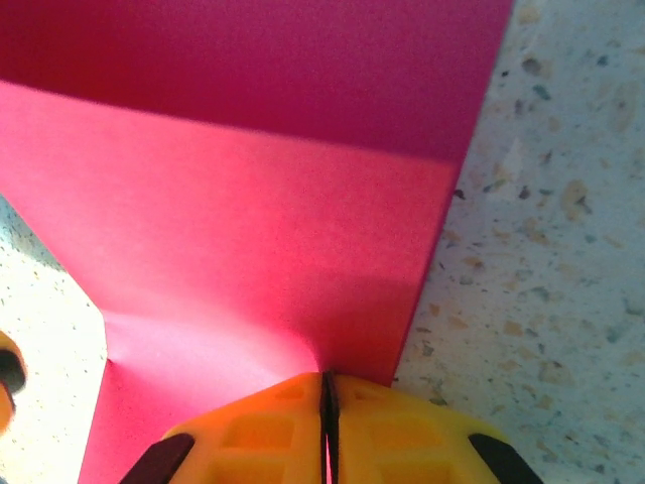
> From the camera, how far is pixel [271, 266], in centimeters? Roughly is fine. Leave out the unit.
9
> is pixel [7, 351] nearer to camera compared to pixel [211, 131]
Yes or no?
no
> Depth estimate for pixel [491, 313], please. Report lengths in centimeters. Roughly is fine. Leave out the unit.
7
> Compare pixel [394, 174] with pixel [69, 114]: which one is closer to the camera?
pixel [394, 174]
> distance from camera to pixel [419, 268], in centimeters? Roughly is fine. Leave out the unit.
7
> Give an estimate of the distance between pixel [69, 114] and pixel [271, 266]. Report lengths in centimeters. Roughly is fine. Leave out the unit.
7
